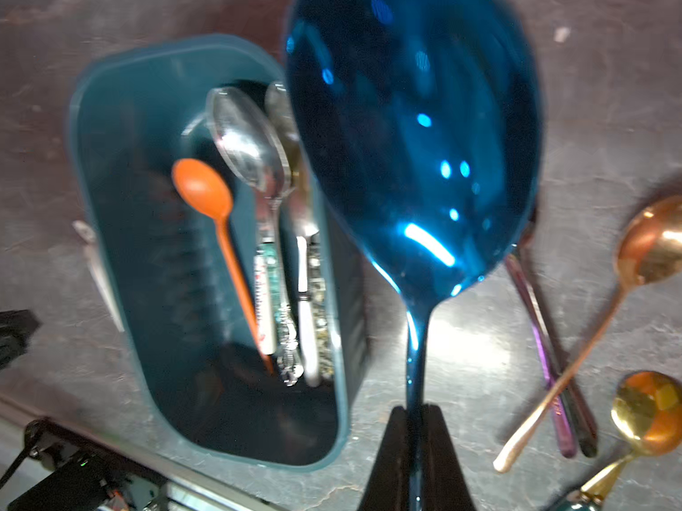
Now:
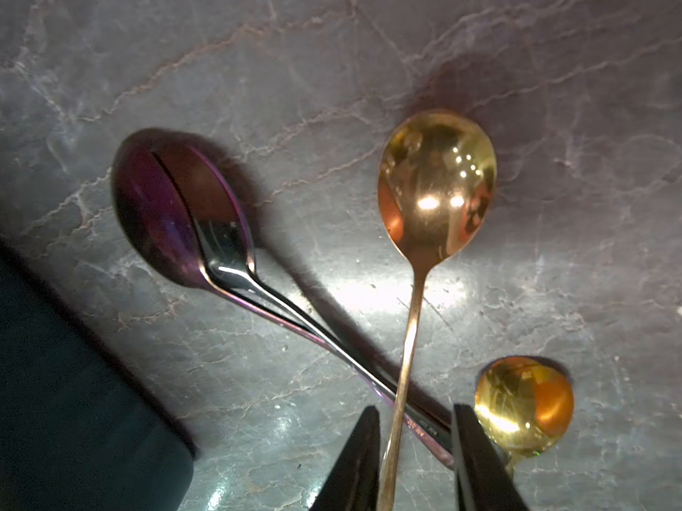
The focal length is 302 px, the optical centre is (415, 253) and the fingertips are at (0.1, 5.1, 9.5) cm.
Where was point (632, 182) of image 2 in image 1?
out of view
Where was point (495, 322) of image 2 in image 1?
[653, 341]
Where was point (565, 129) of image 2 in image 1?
out of view
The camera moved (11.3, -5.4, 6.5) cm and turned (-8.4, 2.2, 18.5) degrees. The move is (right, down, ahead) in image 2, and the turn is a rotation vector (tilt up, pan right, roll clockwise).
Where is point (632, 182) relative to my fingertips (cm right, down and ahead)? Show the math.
In image 1: out of view, so can't triangulate
Depth ~ 10.6 cm
Right of the camera ~ 7.6 cm
Down from the camera ~ -2.3 cm
From the fingertips = (right, down, depth) - fingertips = (7.6, -2.3, 10.6) - (0.1, 5.1, 9.5) = (7.5, -7.4, 1.1) cm
Between the fingers? no
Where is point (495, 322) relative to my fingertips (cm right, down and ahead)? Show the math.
In image 1: (653, 341)
Lens distortion: small
With the camera's turn undone = (653, 341) rotated by (8.4, -2.2, -18.5) degrees = (640, 220)
Shift in x = 640 - 495 = 145 px
Pixels from centre = 640 - 415 = 225 px
Depth = (focal length * move right - pixels from centre * move ahead) / shift = (302 * 11.3 - 225 * 6.5) / 145 = (3412.6 - 1462.5) / 145 = 1950.1 / 145 = 13.4 cm
Right of the camera ~ 3.6 cm
Down from the camera ~ 2.9 cm
From the fingertips = (right, down, depth) - fingertips = (3.6, 2.9, 13.4) - (0.1, 5.1, 9.5) = (3.5, -2.2, 3.9) cm
Between the fingers? no
